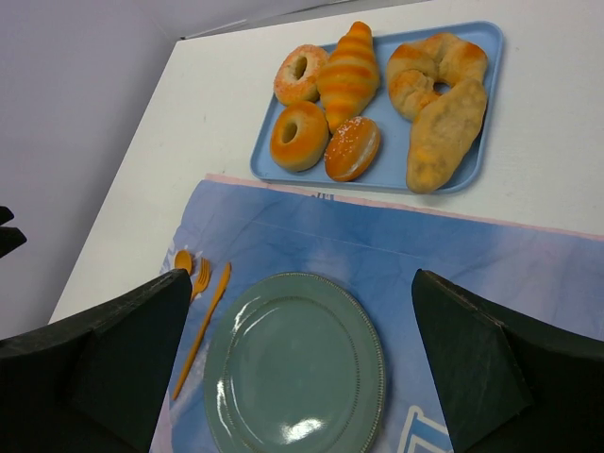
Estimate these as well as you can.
Compare the depth of the striped horn-shaped roll at (346, 75) and the long twisted loaf at (445, 131); which is closer to the camera?
The long twisted loaf
What is the distance between the long twisted loaf at (445, 131) and the striped horn-shaped roll at (346, 75), measured point to point?
15.5 centimetres
The surface at (83, 422) and the small round bun at (352, 148): which of them is farther from the lens?
The small round bun at (352, 148)
Measure how far the small round bun at (352, 148) and the surface at (351, 376) are from each other.
24.3 centimetres
How far away from the viewer does the surface at (407, 389) sit?
34.4 centimetres
Work out how far the surface at (351, 376) is from the camera's viewpoint.
36.7 centimetres
